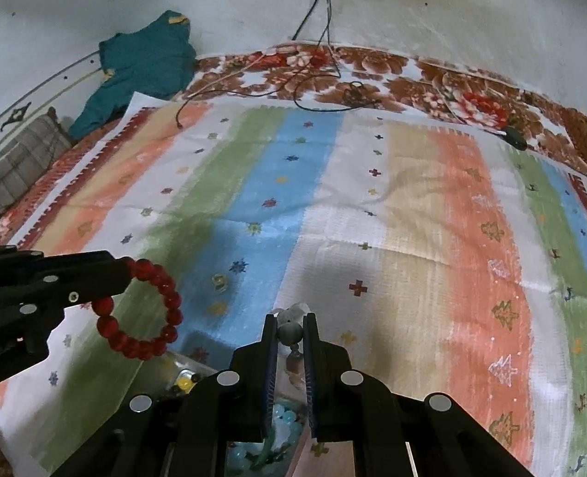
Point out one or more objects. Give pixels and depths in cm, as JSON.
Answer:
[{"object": "greyish bead", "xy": [290, 332], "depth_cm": 11.9}]

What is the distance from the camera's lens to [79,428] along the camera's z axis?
0.623 ft

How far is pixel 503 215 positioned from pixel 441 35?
673 millimetres

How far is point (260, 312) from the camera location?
11.69 inches

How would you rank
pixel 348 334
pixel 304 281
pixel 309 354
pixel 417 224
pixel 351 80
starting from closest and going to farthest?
1. pixel 309 354
2. pixel 348 334
3. pixel 304 281
4. pixel 417 224
5. pixel 351 80

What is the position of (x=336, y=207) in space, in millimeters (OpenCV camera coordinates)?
(59, -43, 387)

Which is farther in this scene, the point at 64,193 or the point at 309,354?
the point at 64,193

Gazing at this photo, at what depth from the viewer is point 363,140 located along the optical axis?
51.0 centimetres

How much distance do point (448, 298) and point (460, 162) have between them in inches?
12.30

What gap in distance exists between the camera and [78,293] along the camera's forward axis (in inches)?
3.83

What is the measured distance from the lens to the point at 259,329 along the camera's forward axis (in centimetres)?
28.4

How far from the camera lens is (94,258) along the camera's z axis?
12.6cm

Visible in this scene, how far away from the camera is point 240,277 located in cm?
32.7

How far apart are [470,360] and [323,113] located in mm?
558

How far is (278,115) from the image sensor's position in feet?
1.964

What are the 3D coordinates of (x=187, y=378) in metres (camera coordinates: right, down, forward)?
(-0.104, 0.135, 0.239)

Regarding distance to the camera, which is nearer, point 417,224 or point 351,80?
point 417,224

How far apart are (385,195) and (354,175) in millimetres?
65
